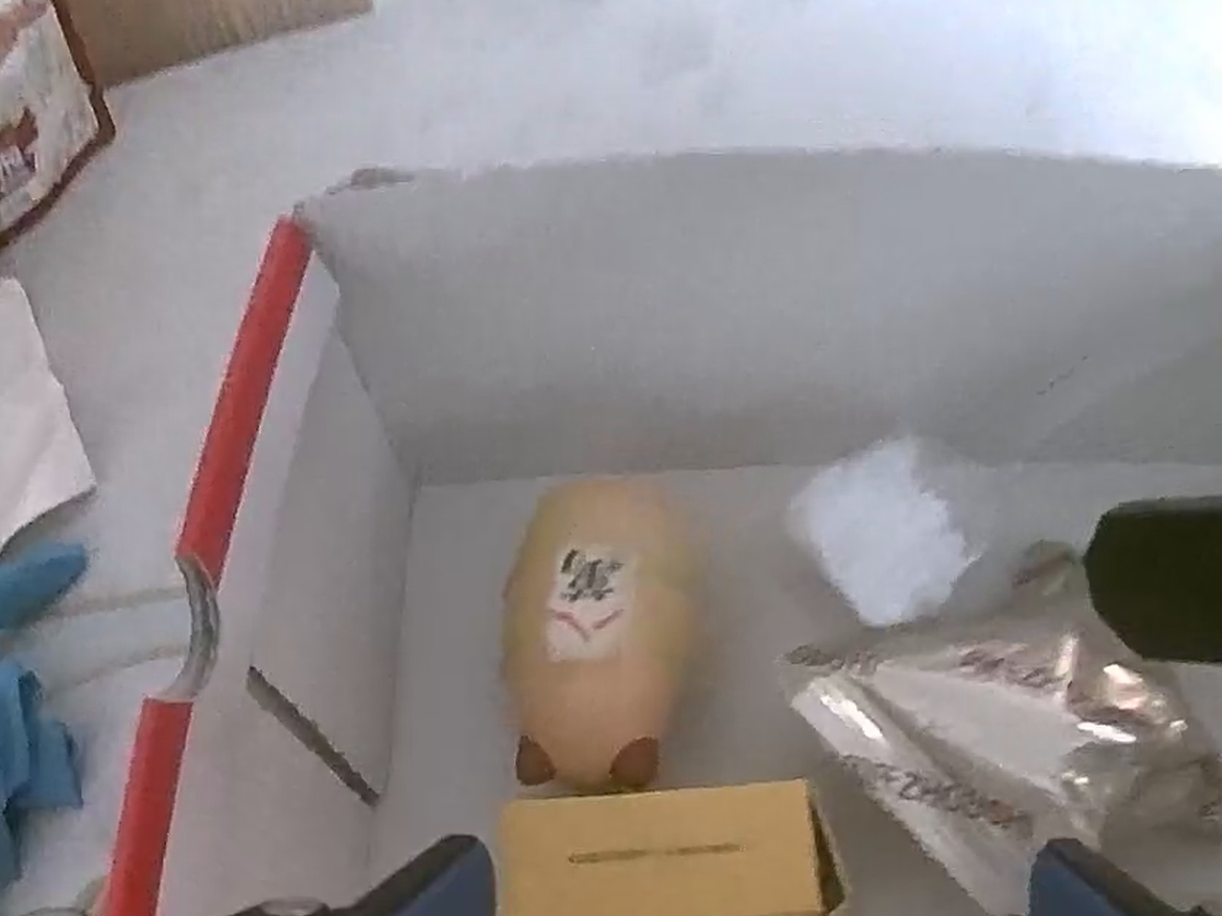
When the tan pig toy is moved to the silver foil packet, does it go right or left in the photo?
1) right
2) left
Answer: 1
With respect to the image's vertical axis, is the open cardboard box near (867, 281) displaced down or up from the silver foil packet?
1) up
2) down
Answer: 1
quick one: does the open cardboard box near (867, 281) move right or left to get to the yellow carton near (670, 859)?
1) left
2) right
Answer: 1
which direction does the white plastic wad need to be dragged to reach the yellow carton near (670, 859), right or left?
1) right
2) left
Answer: 2
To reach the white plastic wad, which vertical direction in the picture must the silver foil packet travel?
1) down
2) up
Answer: 2
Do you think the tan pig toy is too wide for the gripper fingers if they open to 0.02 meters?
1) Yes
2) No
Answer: 1
